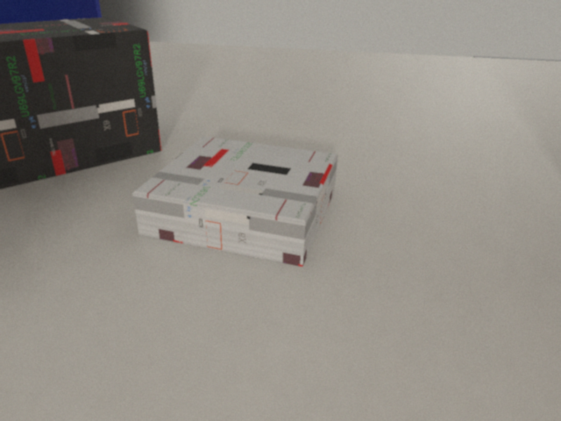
**Depth-wise, which is further back, point column 458, row 298 or point column 148, row 222?**
Point column 148, row 222

**What distance separates point column 95, row 117 from the camera?**
Approximately 280 millimeters

**What is the Euclidean distance between point column 458, row 298 and point column 19, row 72?**
Approximately 247 millimeters

**Length of the straight line joining point column 38, row 24 and point column 167, row 224?**
Approximately 169 millimeters

**which is nearer, point column 38, row 24 or point column 167, row 224**
Point column 167, row 224

**Taking 140 millimeters as the threshold, is point column 19, row 72 beyond it from the camera? Write 1 for yes and 0 for no.**
1

**How far does the camera sit from point column 256, row 204?**
Approximately 206 millimeters

**How much distance lies between point column 148, row 222 and point column 95, row 117, point to point?**
Approximately 100 millimeters

